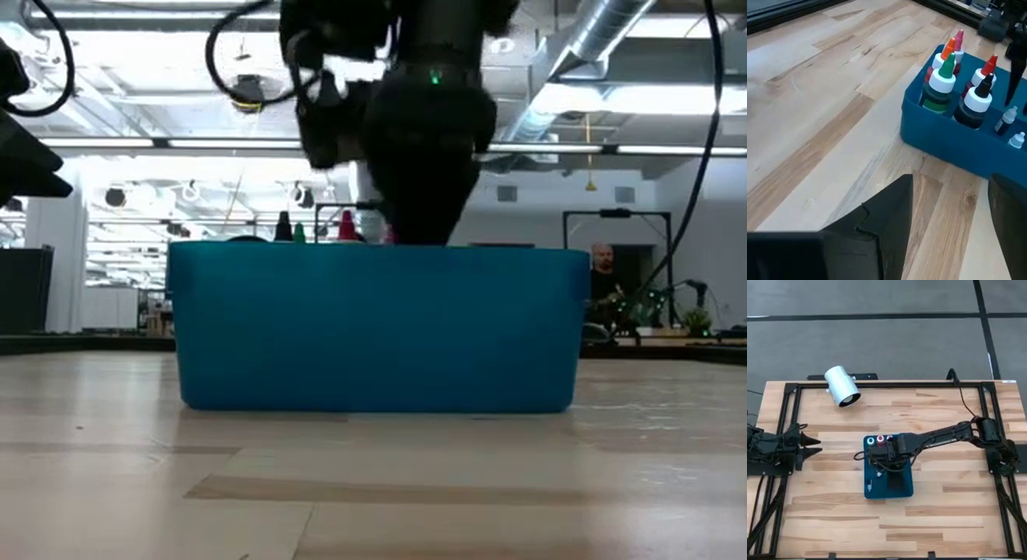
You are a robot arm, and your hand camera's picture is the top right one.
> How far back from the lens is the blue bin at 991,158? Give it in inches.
11.0 in
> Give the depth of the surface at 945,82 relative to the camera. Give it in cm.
26.1 cm
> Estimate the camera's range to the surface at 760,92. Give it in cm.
34.3 cm
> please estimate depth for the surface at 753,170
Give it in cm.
26.7 cm
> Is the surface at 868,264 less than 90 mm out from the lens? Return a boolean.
True
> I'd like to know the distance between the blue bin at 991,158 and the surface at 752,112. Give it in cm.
28.1 cm
